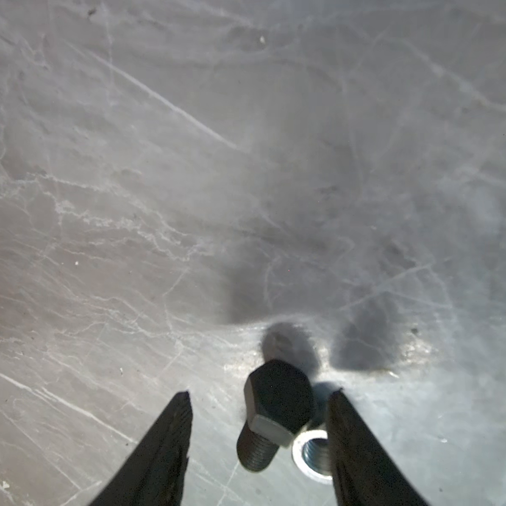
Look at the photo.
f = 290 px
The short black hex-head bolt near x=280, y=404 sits 0.7 centimetres from the gripper's fingertips.
